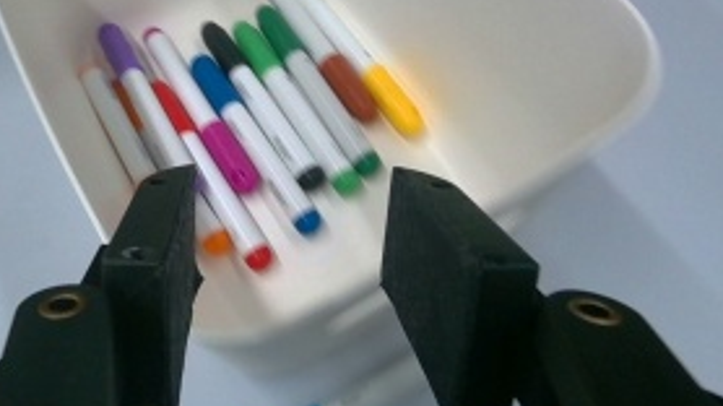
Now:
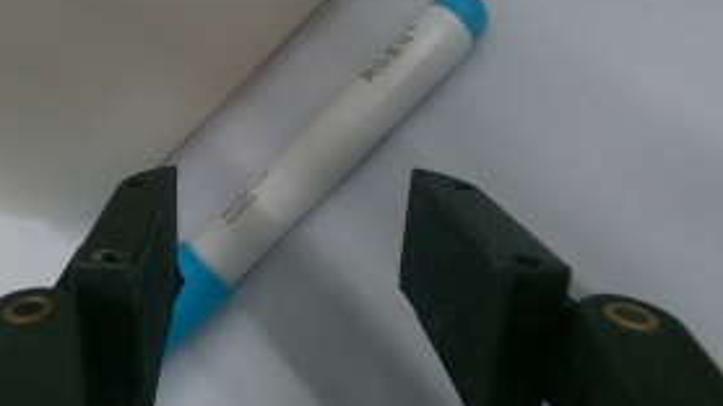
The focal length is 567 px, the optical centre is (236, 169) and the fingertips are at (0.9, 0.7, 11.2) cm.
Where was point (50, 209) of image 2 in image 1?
[246, 361]
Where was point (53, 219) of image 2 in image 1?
[248, 373]
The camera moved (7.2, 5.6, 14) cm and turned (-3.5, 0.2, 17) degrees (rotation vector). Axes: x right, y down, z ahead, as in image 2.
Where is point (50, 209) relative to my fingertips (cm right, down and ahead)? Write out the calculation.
Same point in image 1: (246, 361)
Lens distortion: small
Corrected for the turn = (246, 361) rotated by (3.5, -0.2, -17) degrees = (294, 313)
Parallax in x = 294 - 50 = 244 px
Pixels from centre = 294 - 236 = 58 px
Depth = (focal length * move right - pixels from centre * move ahead) / parallax = (567 * 7.2 - 58 * 14) / 244 = (4082.4 - 812) / 244 = 3270.4 / 244 = 13.4 cm
Right of the camera = (x - centre x) * depth / focal length = (50 - 236) * 13.4 / 567 = -4.4 cm
Down from the camera = (y - centre y) * depth / focal length = (209 - 169) * 13.4 / 567 = 0.9 cm
From the fingertips = (right, down, depth) - fingertips = (-4.4, 0.9, 13.4) - (0.9, 0.7, 11.2) = (-5.3, 0.2, 2.2) cm
Would closing now pinch that exact spot? no
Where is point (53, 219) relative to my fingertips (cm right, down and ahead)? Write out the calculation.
Same point in image 1: (248, 373)
Lens distortion: small
Corrected for the turn = (248, 373) rotated by (3.5, -0.2, -17) degrees = (299, 323)
Parallax in x = 299 - 53 = 246 px
Pixels from centre = 299 - 236 = 63 px
Depth = (focal length * move right - pixels from centre * move ahead) / parallax = (567 * 7.2 - 63 * 14) / 246 = (4082.4 - 882) / 246 = 3200.4 / 246 = 13.0 cm
Right of the camera = (x - centre x) * depth / focal length = (53 - 236) * 13.0 / 567 = -4.2 cm
Down from the camera = (y - centre y) * depth / focal length = (219 - 169) * 13.0 / 567 = 1.1 cm
From the fingertips = (right, down, depth) - fingertips = (-4.2, 1.1, 13.0) - (0.9, 0.7, 11.2) = (-5.1, 0.4, 1.8) cm
Would closing now pinch that exact spot? no
